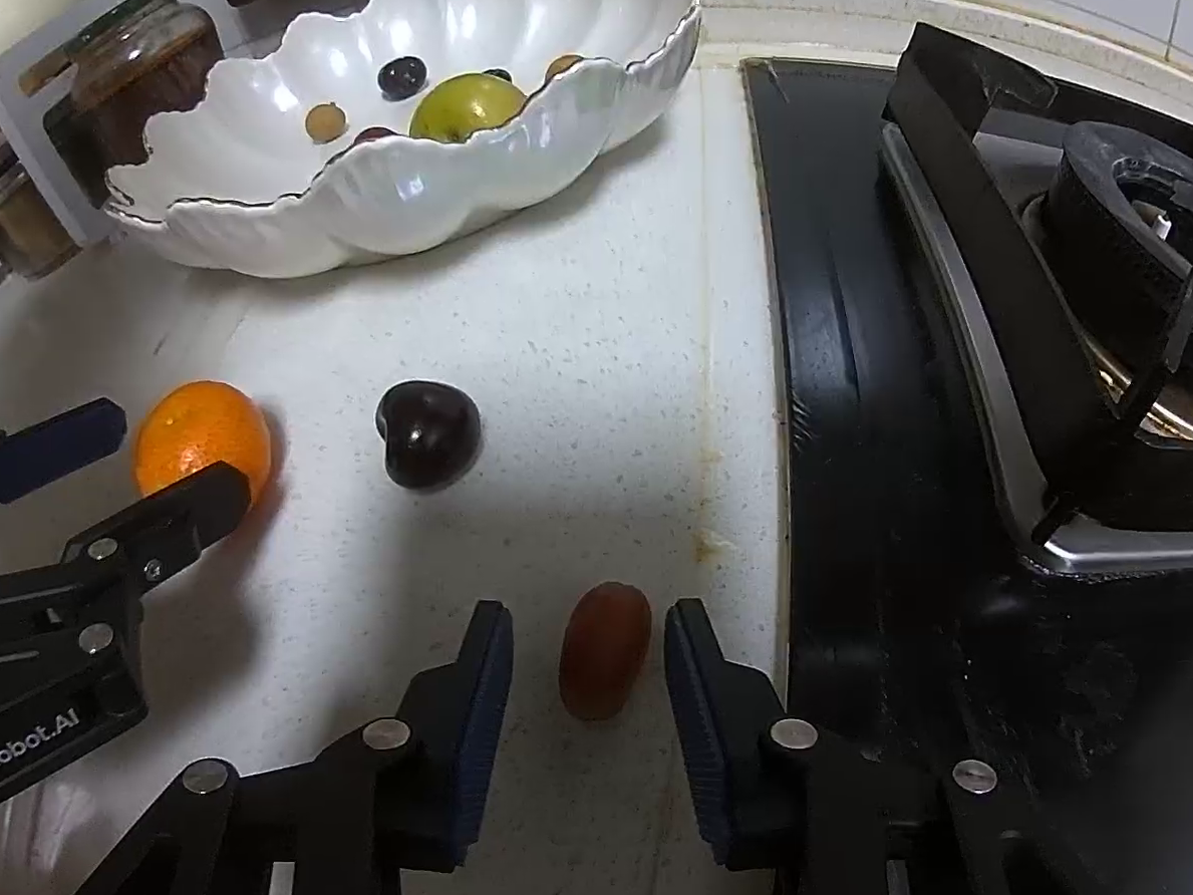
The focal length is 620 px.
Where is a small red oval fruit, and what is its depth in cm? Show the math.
Pixel: (609, 627)
Opposite edges: (564, 640), (642, 663)
Span in the image = sqrt((642 - 564)^2 + (663 - 640)^2) = 81 px
True span: about 1.7 cm
Distance from the camera = focal length * true span / span in the image = 620 * 1.7 / 81 = 13.0 cm
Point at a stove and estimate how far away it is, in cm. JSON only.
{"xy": [1083, 469], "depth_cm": 9.8}
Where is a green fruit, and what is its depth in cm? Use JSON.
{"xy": [470, 101], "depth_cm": 19.5}
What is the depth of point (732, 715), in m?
0.08
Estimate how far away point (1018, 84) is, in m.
0.16
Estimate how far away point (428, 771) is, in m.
0.07
